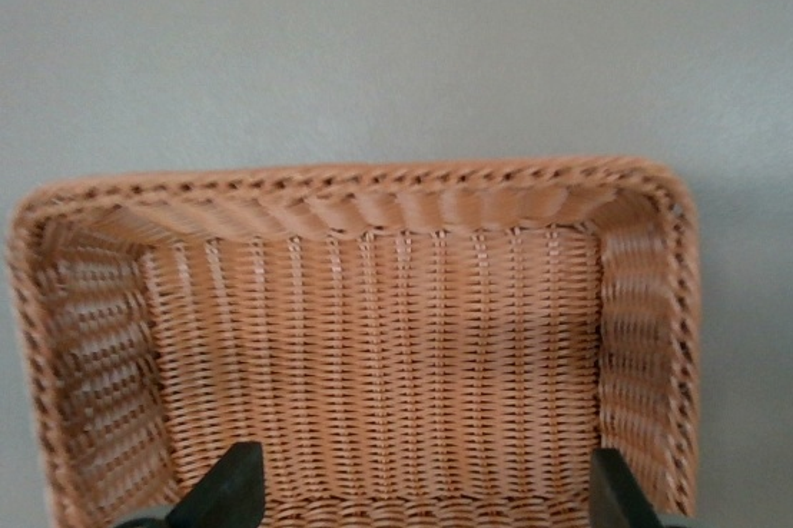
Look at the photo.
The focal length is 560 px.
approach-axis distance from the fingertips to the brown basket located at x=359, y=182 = 12cm.
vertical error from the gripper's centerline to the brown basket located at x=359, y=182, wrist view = Up by 9cm.
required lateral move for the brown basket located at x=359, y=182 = Left.
